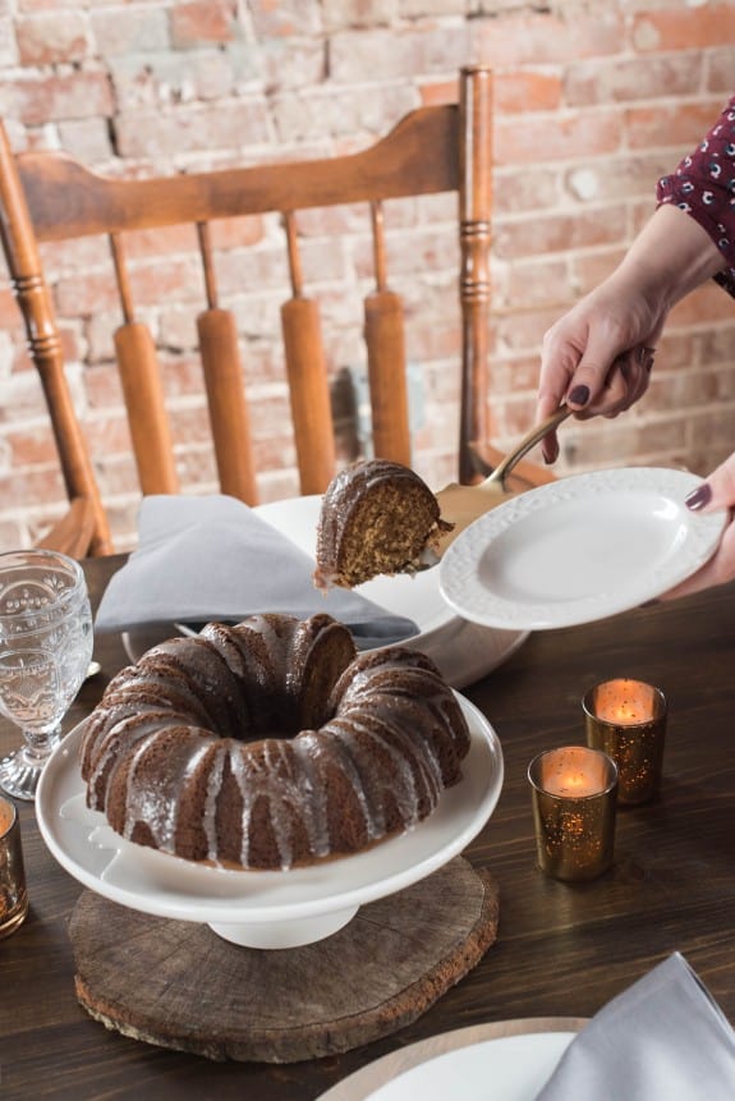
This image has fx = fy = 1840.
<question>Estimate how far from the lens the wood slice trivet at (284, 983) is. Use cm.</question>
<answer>115 centimeters</answer>
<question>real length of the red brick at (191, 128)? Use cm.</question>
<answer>19 centimeters</answer>
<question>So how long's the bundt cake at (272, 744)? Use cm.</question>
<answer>24 centimeters</answer>
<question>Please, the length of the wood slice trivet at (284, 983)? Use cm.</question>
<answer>26 centimeters</answer>
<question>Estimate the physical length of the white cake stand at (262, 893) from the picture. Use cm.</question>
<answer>25 centimeters</answer>
